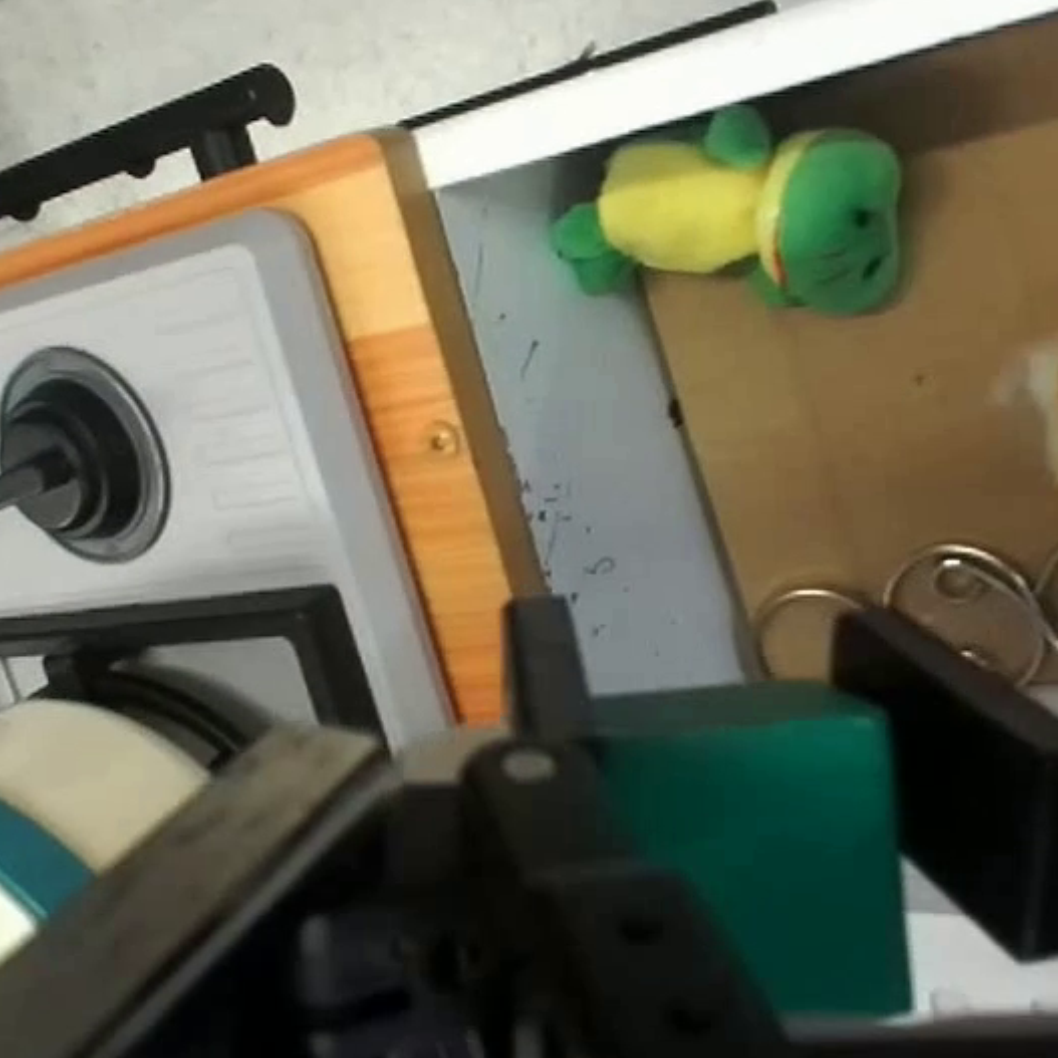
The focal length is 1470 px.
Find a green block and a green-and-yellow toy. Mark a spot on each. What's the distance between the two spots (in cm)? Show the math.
Green block: at (745, 761), depth ≈ 14.4 cm
Green-and-yellow toy: at (727, 199), depth ≈ 29.3 cm
Gap across the image ≈ 9.3 cm
Depth gap = 29.3 - 14.4 = 14.9 cm
Straight-line distance = √(gap across the image² + depth gap²) = √(9.3² + 14.9²) = 17.6 cm
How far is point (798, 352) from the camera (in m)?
0.325
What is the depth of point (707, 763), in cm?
14.4
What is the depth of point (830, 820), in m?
0.144
